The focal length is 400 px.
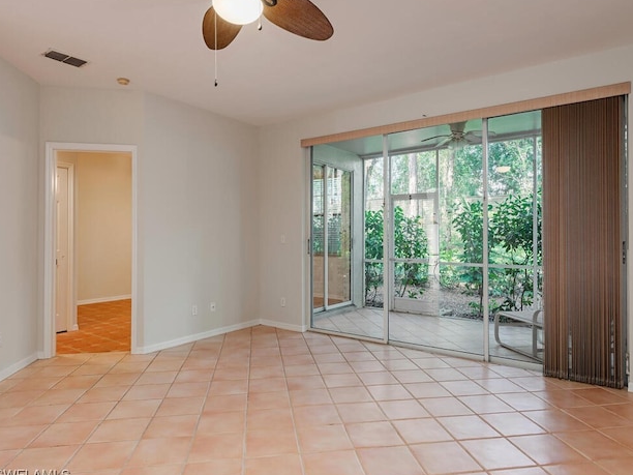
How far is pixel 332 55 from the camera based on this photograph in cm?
333

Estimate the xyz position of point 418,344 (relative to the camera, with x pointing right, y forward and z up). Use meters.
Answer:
(1.10, 4.35, -1.15)

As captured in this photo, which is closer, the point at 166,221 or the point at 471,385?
the point at 471,385

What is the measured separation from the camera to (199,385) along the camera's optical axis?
3.29 m

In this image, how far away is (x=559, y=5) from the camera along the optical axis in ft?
8.53

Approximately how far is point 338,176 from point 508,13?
280 cm

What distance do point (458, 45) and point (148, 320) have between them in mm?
3851

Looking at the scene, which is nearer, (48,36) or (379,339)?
(48,36)

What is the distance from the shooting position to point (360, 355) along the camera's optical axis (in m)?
4.11

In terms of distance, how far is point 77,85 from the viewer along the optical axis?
158 inches

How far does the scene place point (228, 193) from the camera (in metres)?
5.11

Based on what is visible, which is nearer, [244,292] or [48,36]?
[48,36]

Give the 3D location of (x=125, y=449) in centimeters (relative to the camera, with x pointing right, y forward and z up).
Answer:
(-107, 228, -119)

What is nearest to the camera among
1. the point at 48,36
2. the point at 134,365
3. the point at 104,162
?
the point at 48,36

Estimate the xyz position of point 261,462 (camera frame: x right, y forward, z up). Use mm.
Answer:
(-294, 2146, -1194)

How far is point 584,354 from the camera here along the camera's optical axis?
3.26 metres

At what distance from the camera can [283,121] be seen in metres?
5.25

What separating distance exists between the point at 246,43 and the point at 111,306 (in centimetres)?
558

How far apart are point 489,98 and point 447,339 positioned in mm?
2422

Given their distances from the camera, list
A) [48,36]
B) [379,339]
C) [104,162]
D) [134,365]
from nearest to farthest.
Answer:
[48,36] < [134,365] < [379,339] < [104,162]

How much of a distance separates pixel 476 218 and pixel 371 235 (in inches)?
49.7

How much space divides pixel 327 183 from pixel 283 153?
690 mm

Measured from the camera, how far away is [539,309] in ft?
12.5
